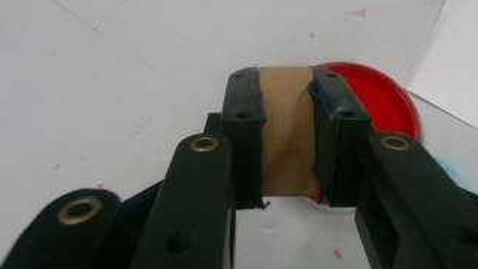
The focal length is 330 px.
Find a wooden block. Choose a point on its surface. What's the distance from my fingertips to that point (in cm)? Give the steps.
Where the fingertips would meet: pixel (280, 102), depth ≈ 10.8 cm
Wooden block: pixel (289, 127), depth ≈ 9.8 cm
Forward = object depth − fingertip depth = 9.8 − 10.8 = -1.0 cm
Right of the fingertips ≈ 0.2 cm
Down from the fingertips ≈ 0.8 cm
Total distance = √(forward² + right² + down²) = √((-1.0)² + 0.2² + 0.8²) = 1.3 cm
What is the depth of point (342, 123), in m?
0.080
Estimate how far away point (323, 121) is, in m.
0.089
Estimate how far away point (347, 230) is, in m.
0.161
